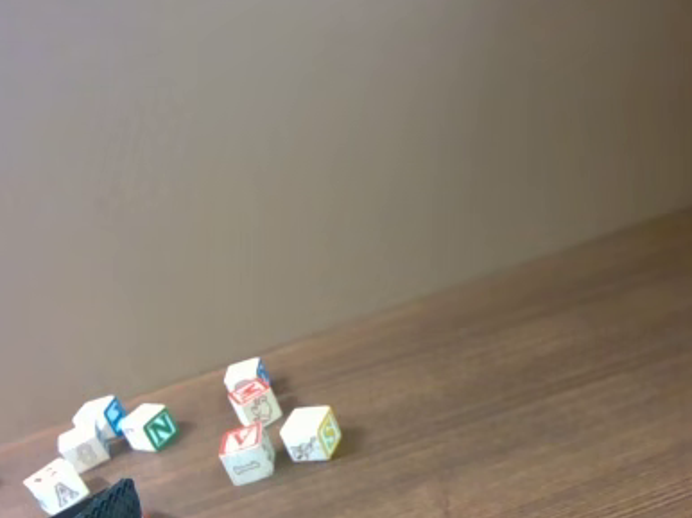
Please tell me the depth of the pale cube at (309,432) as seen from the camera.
0.42 m
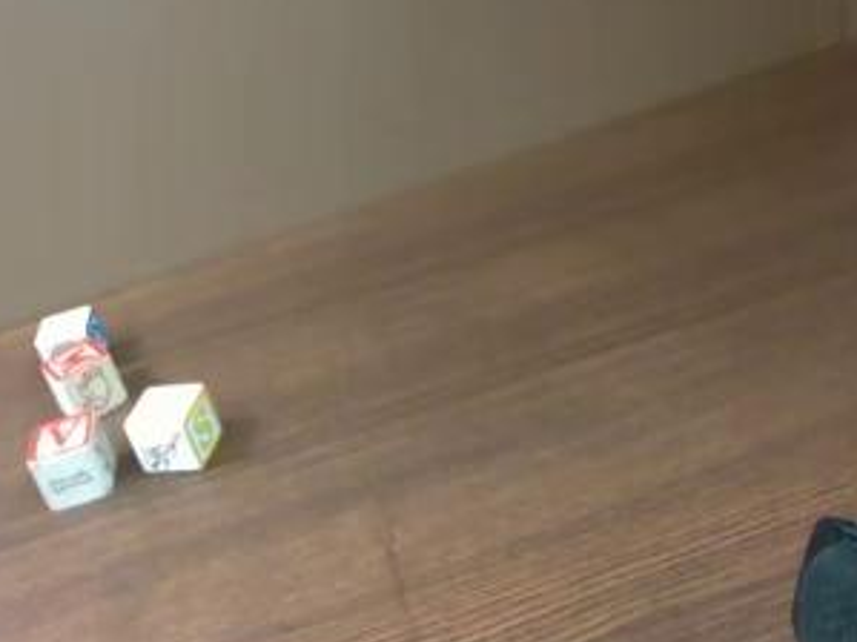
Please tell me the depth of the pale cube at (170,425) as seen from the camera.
0.42 m
